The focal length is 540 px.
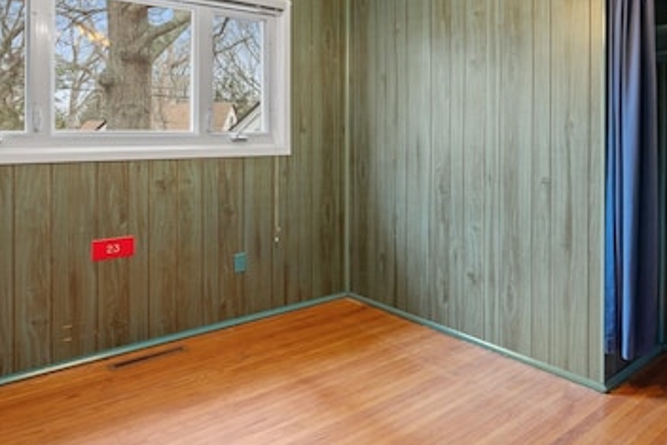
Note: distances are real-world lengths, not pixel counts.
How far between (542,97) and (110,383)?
8.55ft

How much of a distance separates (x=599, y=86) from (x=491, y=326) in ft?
4.82

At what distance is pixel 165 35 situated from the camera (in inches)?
127

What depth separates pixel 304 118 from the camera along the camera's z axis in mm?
3791

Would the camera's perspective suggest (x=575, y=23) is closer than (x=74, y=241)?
Yes

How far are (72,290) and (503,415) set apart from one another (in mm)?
2263

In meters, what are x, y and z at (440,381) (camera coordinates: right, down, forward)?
(0.55, 0.78, 2.77)

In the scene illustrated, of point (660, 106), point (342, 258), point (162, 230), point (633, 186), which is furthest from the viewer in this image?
point (342, 258)

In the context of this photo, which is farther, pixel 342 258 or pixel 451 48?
pixel 342 258

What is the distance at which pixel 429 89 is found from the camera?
331 cm

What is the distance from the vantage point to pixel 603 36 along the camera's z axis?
2.34 m

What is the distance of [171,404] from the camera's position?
106 inches

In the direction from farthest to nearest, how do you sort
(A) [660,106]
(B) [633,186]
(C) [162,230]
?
(C) [162,230], (A) [660,106], (B) [633,186]

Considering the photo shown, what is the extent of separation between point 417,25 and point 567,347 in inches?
82.4

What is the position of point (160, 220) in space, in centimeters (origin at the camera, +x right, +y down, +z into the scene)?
(-99, -3, 330)

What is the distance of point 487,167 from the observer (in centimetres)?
301

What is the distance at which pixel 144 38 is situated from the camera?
3166mm

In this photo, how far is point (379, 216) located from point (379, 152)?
453 millimetres

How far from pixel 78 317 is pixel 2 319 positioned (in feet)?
1.10

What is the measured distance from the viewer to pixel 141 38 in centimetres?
316

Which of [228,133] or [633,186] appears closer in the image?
[633,186]

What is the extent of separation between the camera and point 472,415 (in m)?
2.45

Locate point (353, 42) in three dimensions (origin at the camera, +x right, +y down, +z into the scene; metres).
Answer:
(0.16, -1.33, 3.84)
